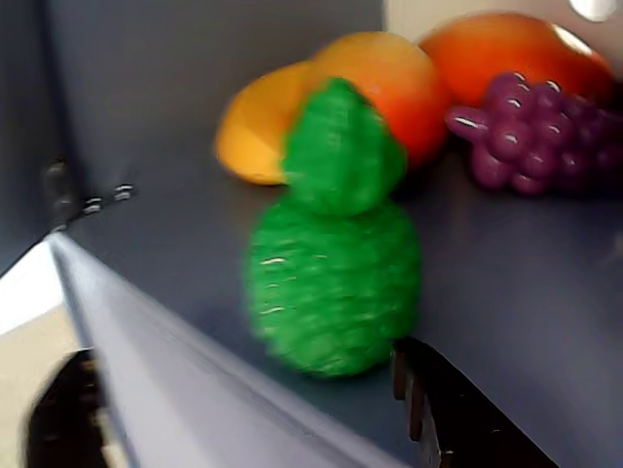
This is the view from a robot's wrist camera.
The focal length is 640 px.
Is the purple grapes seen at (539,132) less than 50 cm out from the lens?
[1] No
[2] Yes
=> [2] Yes
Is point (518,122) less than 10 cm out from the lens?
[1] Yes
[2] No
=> [2] No
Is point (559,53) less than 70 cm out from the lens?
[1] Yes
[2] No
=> [1] Yes
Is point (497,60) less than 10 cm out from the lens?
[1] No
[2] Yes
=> [1] No
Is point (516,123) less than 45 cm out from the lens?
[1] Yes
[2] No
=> [1] Yes
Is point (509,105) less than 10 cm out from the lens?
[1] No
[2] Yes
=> [1] No
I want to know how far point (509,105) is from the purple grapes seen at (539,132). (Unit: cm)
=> 1.6 cm
